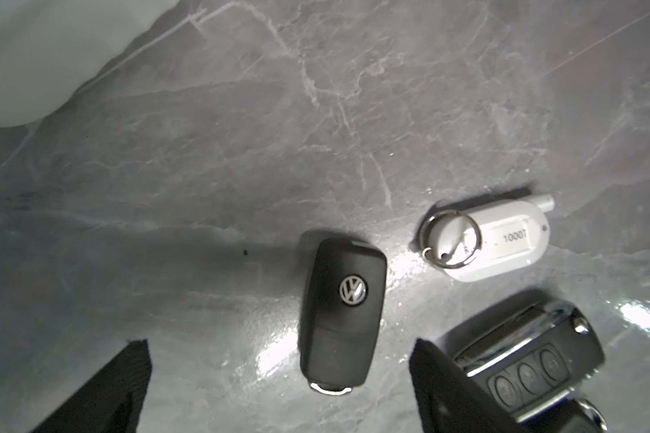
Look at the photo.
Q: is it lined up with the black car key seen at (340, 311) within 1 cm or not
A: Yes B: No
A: B
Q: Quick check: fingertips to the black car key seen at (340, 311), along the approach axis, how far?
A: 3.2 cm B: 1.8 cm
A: A
